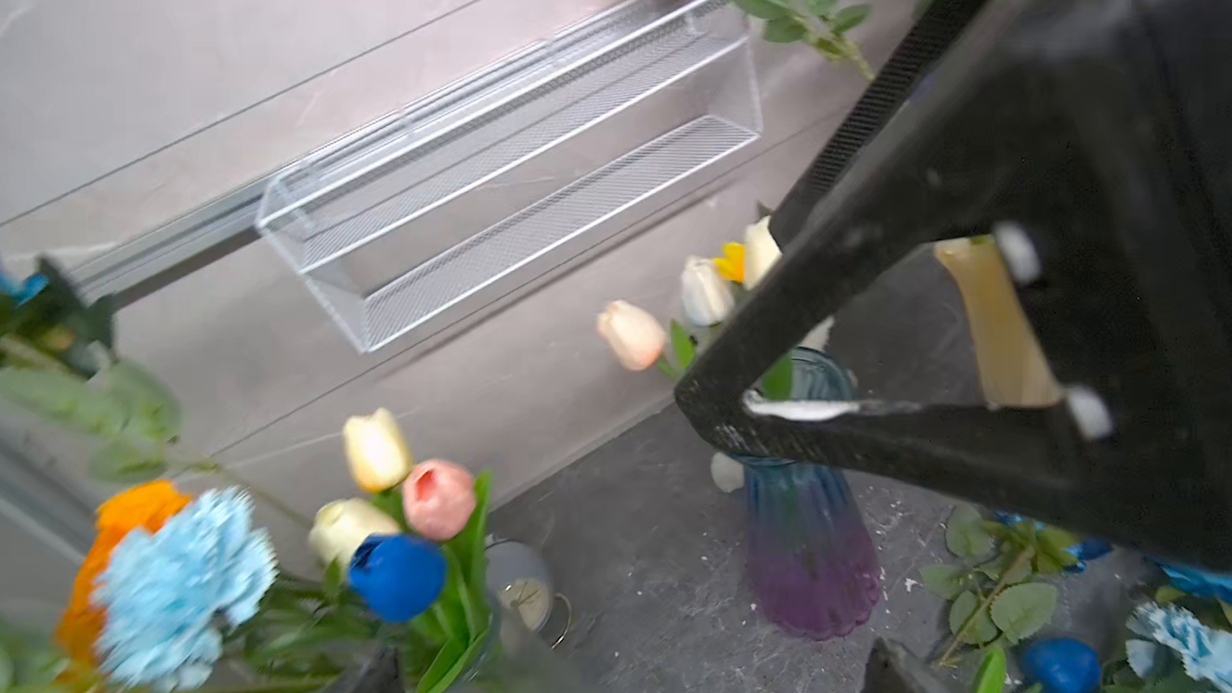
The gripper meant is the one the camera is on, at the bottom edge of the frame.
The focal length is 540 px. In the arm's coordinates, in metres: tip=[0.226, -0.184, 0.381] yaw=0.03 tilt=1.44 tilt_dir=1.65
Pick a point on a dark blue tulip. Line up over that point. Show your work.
Dark blue tulip: pixel (1062, 665)
Going straight down, the gripper lands: below the image
Gap right in the image ≈ 0.191 m
Gap up in the image ≈ 0.143 m
Image right, in the arm's axes = (cos(yaw), sin(yaw)) = (cos(0.03), sin(0.03)) = (1.000, 0.030)
Image up, in the arm's axes = (-sin(yaw), cos(yaw)) = (-0.030, 1.000)
Move = gap right * image right + gap up * image up = 0.191 * (1.000, 0.030) + 0.143 * (-0.030, 1.000) = (0.187, 0.149) m
Goal = tip + move = (0.226, -0.184) + (0.187, 0.149) = (0.413, -0.035) m
Length of the move = sqrt(0.187^2 + 0.149^2) = 0.239 m
Lined up already (within 0.02 m)? 0.239 >= 0.02, so no
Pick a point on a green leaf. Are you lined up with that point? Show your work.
Green leaf: pixel (1024, 605)
Going straight down, the gripper lands: below the image
Gap right in the image ≈ 0.193 m
Gap up in the image ≈ 0.189 m
Image right, in the arm's axes = (cos(yaw), sin(yaw)) = (cos(0.03), sin(0.03)) = (1.000, 0.030)
Image up, in the arm's axes = (-sin(yaw), cos(yaw)) = (-0.030, 1.000)
Move = gap right * image right + gap up * image up = 0.193 * (1.000, 0.030) + 0.189 * (-0.030, 1.000) = (0.187, 0.195) m
Goal = tip + move = (0.226, -0.184) + (0.187, 0.195) = (0.413, 0.011) m
Length of the move = sqrt(0.187^2 + 0.195^2) = 0.270 m
Lined up (within 0.02 m)? 0.270 >= 0.02, so no
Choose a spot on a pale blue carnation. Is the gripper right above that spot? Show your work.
Pale blue carnation: pixel (186, 581)
Going straight down, the gripper lands: below the image
Gap right in the image ≈ -0.186 m
Gap up in the image ≈ 0.077 m
Image right, in the arm's axes = (cos(yaw), sin(yaw)) = (cos(0.03), sin(0.03)) = (1.000, 0.030)
Image up, in the arm's axes = (-sin(yaw), cos(yaw)) = (-0.030, 1.000)
Move = gap right * image right + gap up * image up = -0.186 * (1.000, 0.030) + 0.077 * (-0.030, 1.000) = (-0.188, 0.071) m
Goal = tip + move = (0.226, -0.184) + (-0.188, 0.071) = (0.038, -0.113) m
Length of the move = sqrt((-0.188)^2 + 0.071^2) = 0.201 m
Lined up (within 0.02 m)? 0.201 >= 0.02, so no
